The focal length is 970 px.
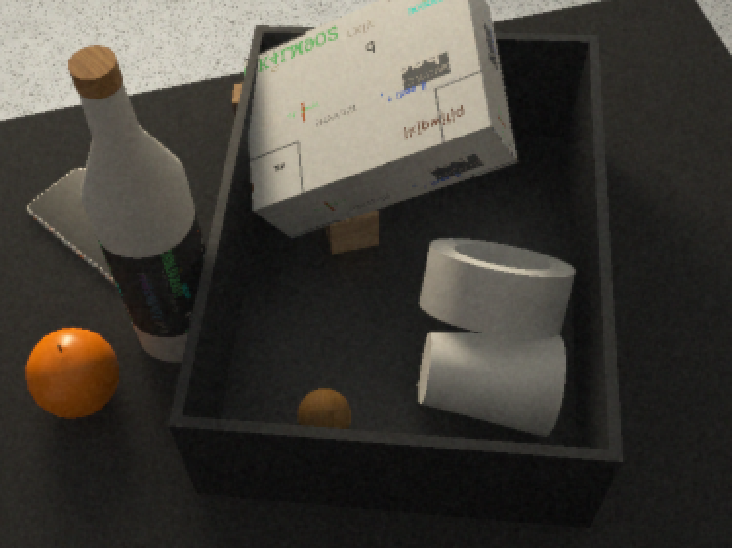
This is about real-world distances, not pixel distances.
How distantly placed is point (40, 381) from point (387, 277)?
1.009 ft

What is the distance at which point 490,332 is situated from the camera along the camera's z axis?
712 mm

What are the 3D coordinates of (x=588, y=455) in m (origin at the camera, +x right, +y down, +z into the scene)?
(0.144, 0.118, 0.631)

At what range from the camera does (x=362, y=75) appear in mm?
796

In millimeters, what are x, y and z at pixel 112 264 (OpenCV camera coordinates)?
(-189, -7, 713)

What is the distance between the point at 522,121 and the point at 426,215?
0.14 m

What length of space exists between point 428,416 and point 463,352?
0.275 feet

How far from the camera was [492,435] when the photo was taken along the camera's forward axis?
767 millimetres

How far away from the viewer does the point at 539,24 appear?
1.04 meters

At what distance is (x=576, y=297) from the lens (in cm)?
81.7

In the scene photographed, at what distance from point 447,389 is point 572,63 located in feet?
1.10

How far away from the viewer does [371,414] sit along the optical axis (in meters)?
0.78

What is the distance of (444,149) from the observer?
746mm

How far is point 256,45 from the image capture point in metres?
0.86
